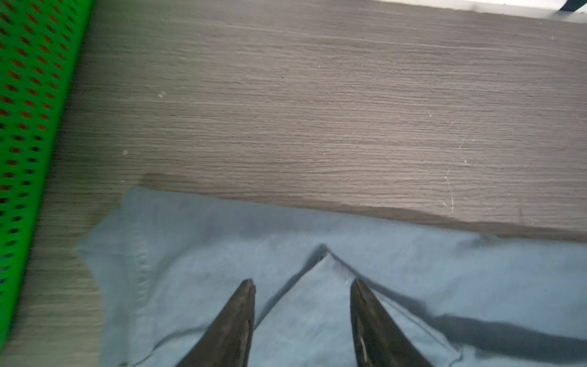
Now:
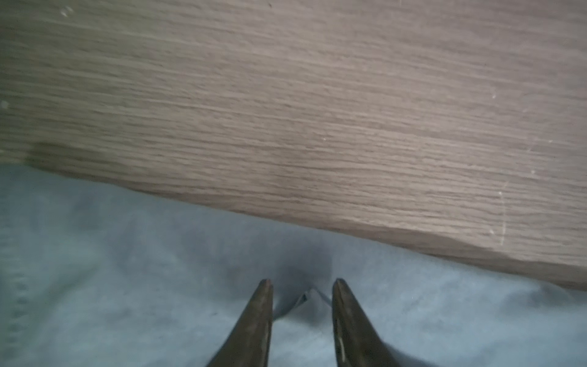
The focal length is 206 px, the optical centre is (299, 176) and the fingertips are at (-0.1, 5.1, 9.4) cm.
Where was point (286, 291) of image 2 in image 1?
[310, 252]
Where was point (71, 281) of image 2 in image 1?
[177, 253]
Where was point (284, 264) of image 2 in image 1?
[306, 236]
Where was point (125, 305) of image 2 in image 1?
[207, 270]
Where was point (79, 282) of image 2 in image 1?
[182, 253]
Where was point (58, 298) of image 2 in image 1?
[170, 264]
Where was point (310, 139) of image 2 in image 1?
[315, 155]
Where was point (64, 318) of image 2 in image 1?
[172, 278]
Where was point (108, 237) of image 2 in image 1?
[194, 227]
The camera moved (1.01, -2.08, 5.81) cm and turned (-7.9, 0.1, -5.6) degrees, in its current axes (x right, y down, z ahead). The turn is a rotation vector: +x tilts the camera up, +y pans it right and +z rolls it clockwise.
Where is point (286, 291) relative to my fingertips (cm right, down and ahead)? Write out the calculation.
Match in image 1: (310, 252)
Lens distortion: small
With the camera's turn undone = (310, 252) rotated by (7.9, -0.1, 5.6) degrees = (303, 222)
Disparity in y = 222 - 291 = -69 px
Pixels from centre = 222 - 176 = 46 px
Depth = (focal length * move down - pixels from centre * move ahead) / disparity = (206 * (-2.08) - 46 * 5.81) / (-69) = (-428.48 - 267.26) / (-69) = -695.74 / (-69) = 10.1 cm
Right of the camera ~ -0.6 cm
Down from the camera ~ 5.3 cm
Offset = (right, down, depth) - fingertips = (-0.6, 5.3, 10.1) - (-0.1, 5.1, 9.4) = (-0.5, 0.2, 0.7) cm
Between the fingers? maybe
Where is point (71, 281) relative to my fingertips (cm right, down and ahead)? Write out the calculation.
Match in image 1: (177, 253)
Lens distortion: small
With the camera's turn undone = (177, 253) rotated by (7.9, -0.1, 5.6) degrees = (176, 210)
Disparity in x = 176 - 71 = 105 px
Pixels from centre = 176 - 299 = -123 px
Depth = (focal length * move right - pixels from centre * move ahead) / disparity = (206 * 1.01 - (-123) * 5.81) / 105 = (208.06 - (-714.63)) / 105 = 922.69 / 105 = 8.8 cm
Right of the camera ~ -9.7 cm
Down from the camera ~ 4.2 cm
Offset = (right, down, depth) - fingertips = (-9.7, 4.2, 8.8) - (-0.1, 5.1, 9.4) = (-9.6, -0.9, -0.6) cm
Between the fingers? no
